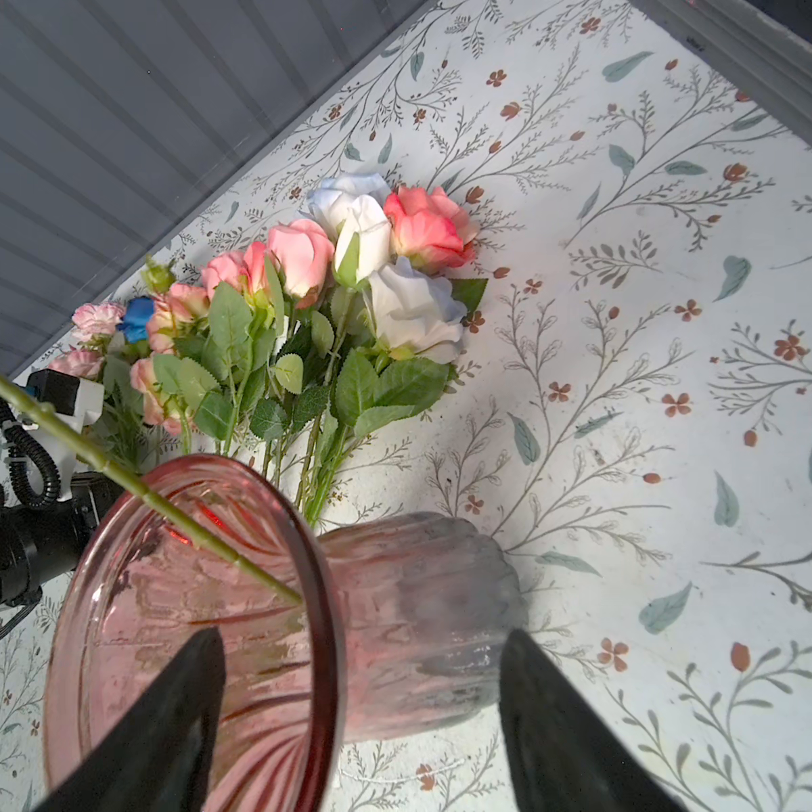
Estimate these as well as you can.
Straight-line range from the fingertips to the white rose at <417, 314>: 23.0 centimeters.
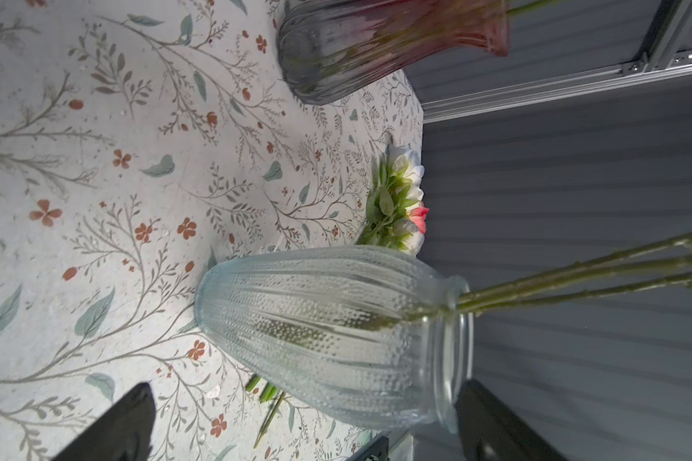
Straight-line range from the fingertips to the red-tinted vase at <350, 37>: 30.9 centimeters.
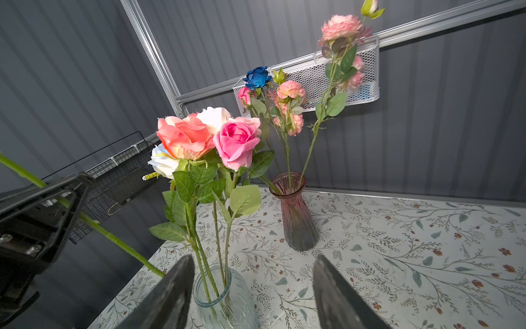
Straight-line range from the fingertips to the large white rose at <212, 117>: 21.2 centimeters.
